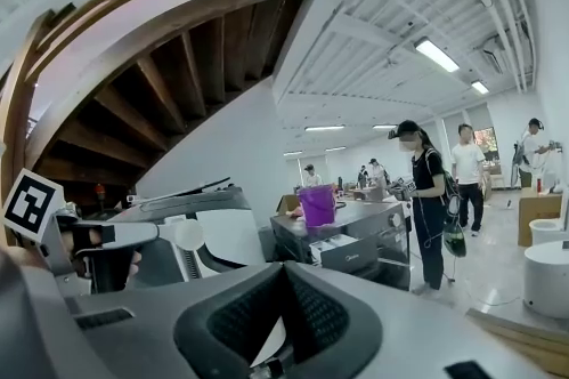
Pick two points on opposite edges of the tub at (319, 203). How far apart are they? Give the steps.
True size ≈ 15.0 cm
Edges: (302, 208), (336, 203)
Size in the image = √((336 - 302)² + (208 - 203)²) = 34 px
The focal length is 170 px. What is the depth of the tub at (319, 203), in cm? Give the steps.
Depth = focal length · true size / size in the image = 170 · 15.0 / 34 = 75.0 cm
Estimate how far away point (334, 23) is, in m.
1.202
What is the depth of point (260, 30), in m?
1.225
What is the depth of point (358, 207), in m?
0.934
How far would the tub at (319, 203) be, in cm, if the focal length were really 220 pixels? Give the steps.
Depth = focal length · true size / size in the image = 220 · 15.0 / 34 = 97.1 cm
